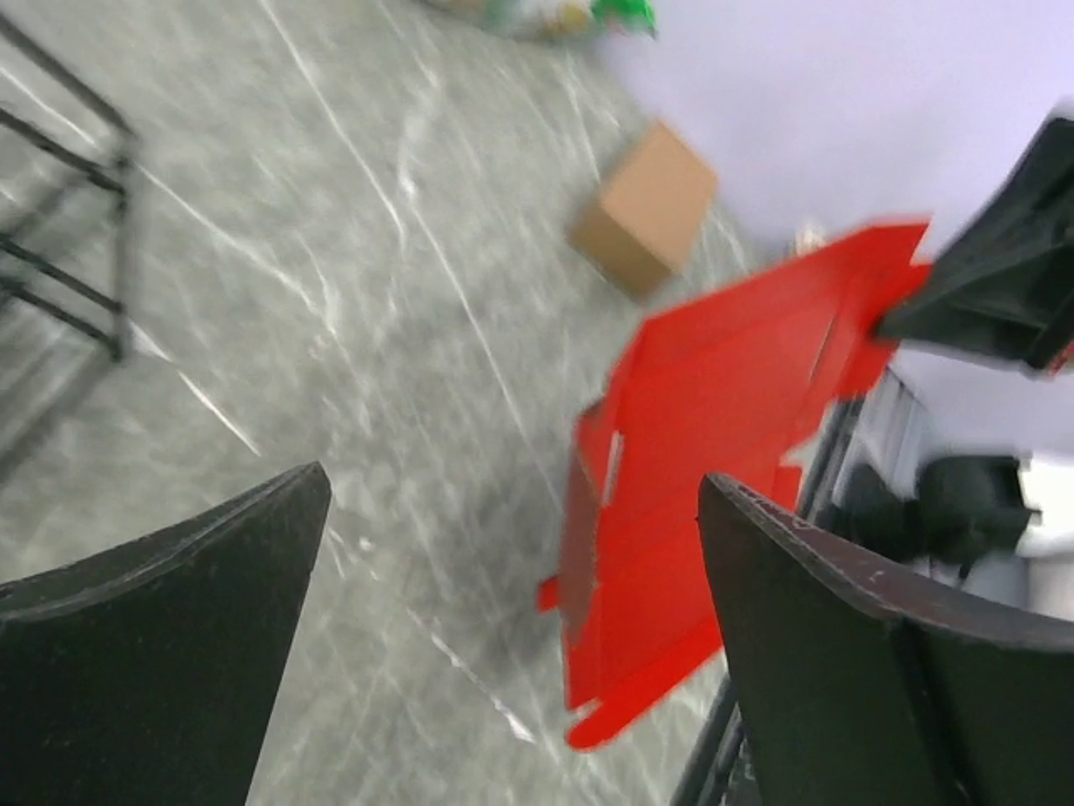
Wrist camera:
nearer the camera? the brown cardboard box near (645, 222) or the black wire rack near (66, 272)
black wire rack

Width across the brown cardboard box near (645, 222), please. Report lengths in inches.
3.7

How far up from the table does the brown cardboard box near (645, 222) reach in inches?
2.1

